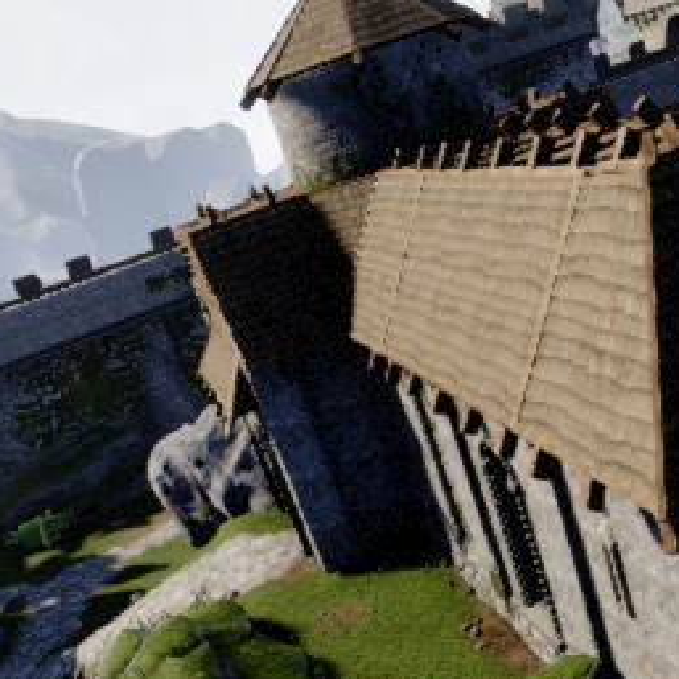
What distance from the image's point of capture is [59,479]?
140 ft

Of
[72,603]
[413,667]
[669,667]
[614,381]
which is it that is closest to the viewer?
[614,381]

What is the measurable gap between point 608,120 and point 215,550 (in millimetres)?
17360

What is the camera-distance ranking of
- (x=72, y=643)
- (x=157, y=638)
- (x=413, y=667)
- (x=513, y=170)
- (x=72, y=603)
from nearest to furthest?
(x=513, y=170) < (x=413, y=667) < (x=157, y=638) < (x=72, y=643) < (x=72, y=603)

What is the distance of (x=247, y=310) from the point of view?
20284mm

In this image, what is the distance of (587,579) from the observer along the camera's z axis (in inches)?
517

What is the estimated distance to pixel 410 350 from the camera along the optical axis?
16.4 metres

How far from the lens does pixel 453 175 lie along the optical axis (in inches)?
631

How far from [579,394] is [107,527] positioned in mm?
34059

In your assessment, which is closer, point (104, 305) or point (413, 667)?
point (413, 667)

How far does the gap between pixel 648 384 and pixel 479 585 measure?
33.5 ft

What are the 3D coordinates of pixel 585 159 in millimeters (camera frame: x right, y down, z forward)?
(3630, -2597, 12283)

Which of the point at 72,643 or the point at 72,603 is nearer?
the point at 72,643

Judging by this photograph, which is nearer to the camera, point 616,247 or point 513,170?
point 616,247

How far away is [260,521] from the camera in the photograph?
86.6ft

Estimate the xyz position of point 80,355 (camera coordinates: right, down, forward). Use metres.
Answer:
(-13.92, 1.02, 47.22)

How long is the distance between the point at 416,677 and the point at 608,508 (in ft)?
23.7

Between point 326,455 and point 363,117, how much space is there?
8299 mm

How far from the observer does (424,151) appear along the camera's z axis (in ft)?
59.4

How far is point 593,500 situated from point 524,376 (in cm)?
233

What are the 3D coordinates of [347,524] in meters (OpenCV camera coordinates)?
(0.26, 4.79, 21.48)

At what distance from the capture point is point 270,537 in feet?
83.3

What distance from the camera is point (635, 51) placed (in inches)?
2273
